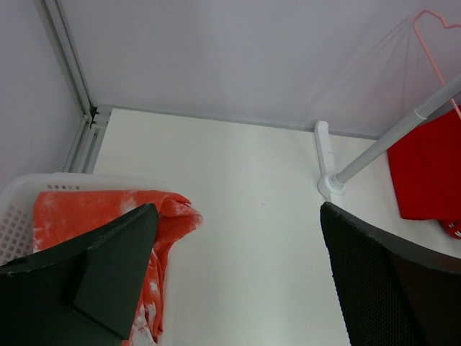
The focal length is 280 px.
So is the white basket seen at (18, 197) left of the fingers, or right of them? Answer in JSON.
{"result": "left"}

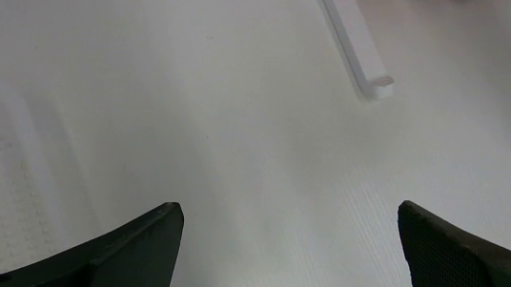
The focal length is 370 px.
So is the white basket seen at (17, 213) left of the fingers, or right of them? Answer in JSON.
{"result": "left"}

